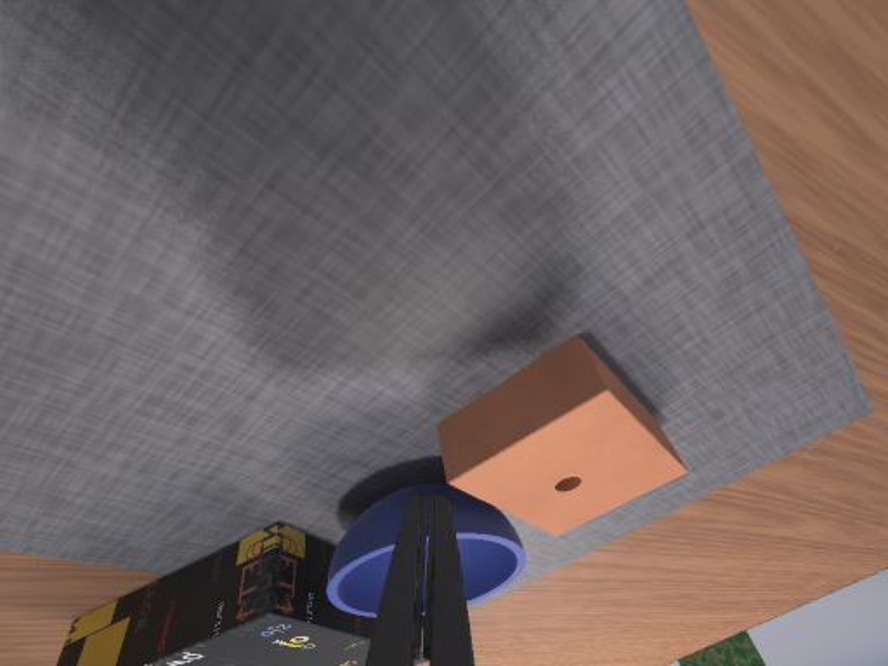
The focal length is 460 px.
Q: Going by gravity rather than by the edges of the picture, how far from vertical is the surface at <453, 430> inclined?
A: approx. 0°
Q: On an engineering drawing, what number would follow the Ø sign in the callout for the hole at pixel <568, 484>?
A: approx. 0.5 inches
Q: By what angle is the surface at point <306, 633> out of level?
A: approx. 1°
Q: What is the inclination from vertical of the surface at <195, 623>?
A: approx. 0°
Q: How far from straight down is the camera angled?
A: approx. 43°
